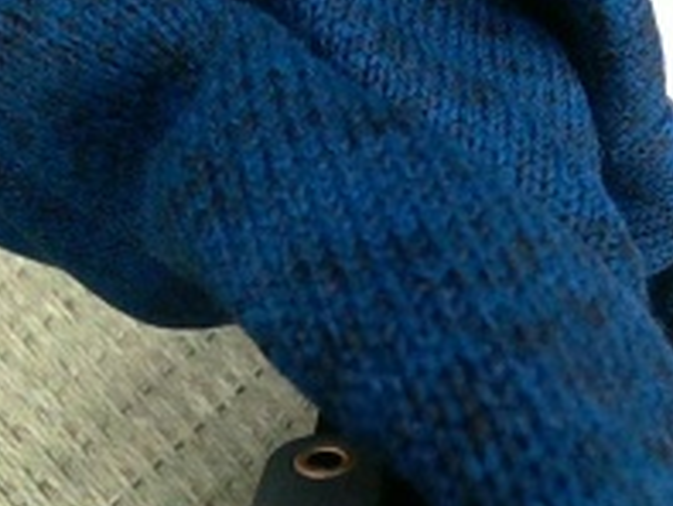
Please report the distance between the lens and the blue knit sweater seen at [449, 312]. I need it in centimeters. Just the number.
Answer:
6.2
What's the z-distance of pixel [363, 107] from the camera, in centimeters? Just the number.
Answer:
7.3
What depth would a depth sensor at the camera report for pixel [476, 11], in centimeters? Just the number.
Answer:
8.6
